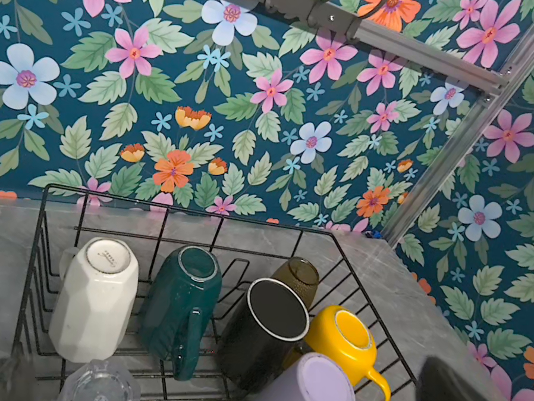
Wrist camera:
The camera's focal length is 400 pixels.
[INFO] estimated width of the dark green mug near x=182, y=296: 7.8 centimetres
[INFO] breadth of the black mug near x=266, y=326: 7.3 centimetres
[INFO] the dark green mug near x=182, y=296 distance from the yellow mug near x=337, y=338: 19.0 centimetres
